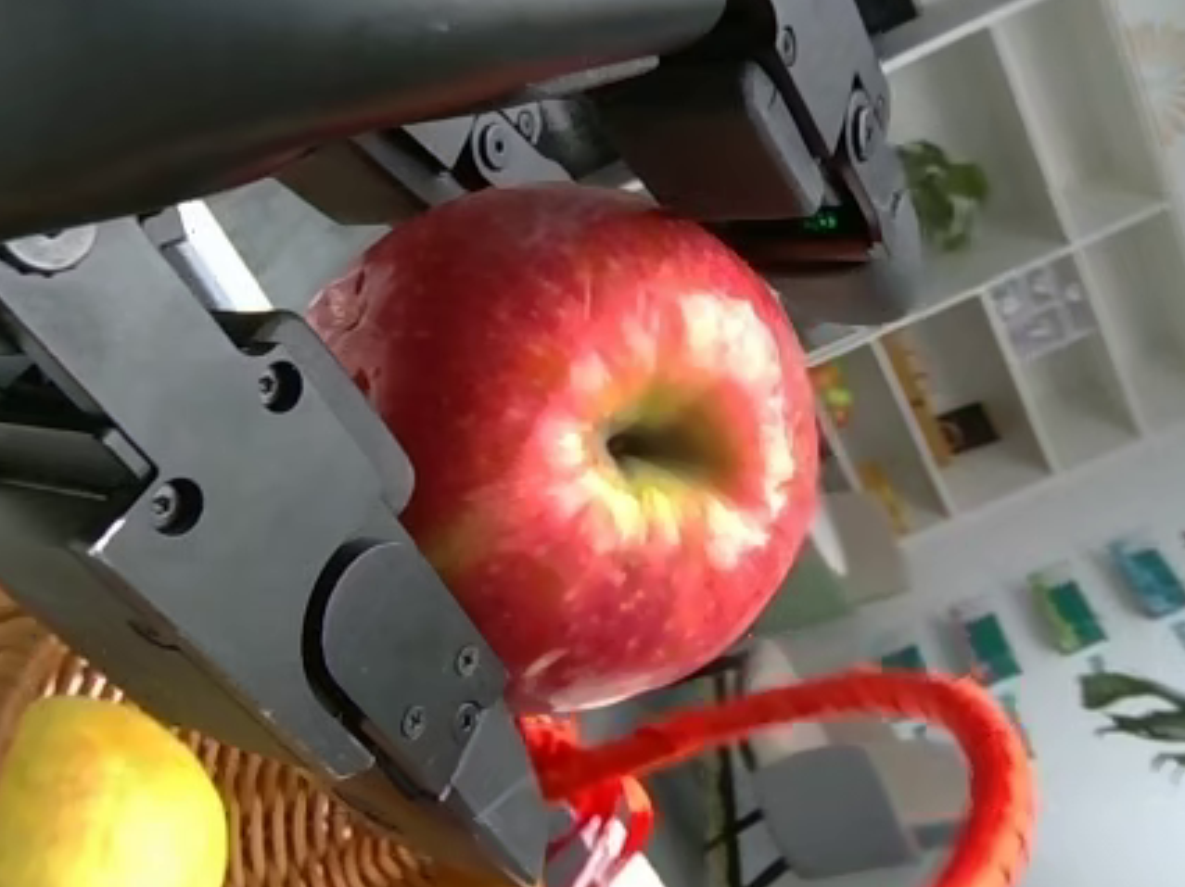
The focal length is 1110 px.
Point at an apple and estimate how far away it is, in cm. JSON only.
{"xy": [588, 379], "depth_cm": 12.2}
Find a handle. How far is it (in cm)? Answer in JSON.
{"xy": [682, 738], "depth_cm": 25.3}
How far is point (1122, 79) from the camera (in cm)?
346.7
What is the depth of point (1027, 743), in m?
3.065
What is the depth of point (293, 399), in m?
0.088
